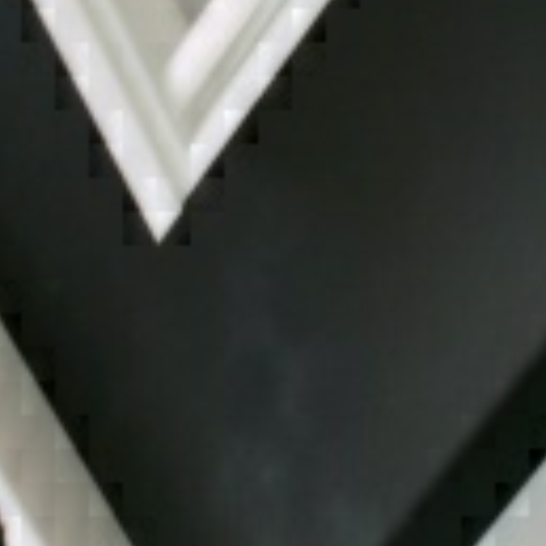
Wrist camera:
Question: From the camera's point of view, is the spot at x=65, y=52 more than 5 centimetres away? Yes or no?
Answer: yes

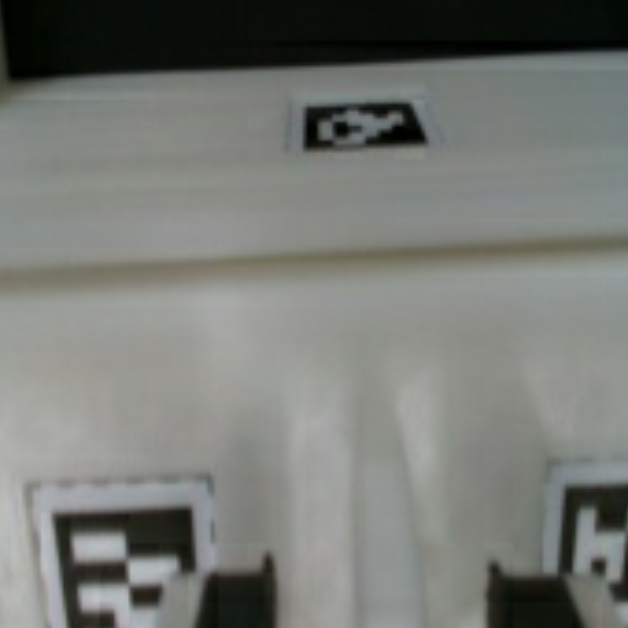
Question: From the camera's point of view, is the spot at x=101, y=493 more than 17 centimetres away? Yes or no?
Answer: no

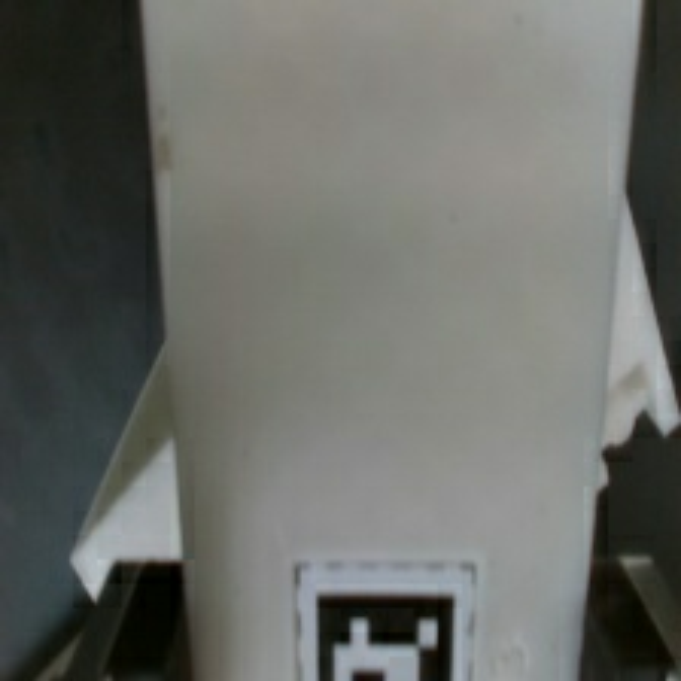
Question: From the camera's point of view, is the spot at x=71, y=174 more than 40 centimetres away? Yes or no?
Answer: no

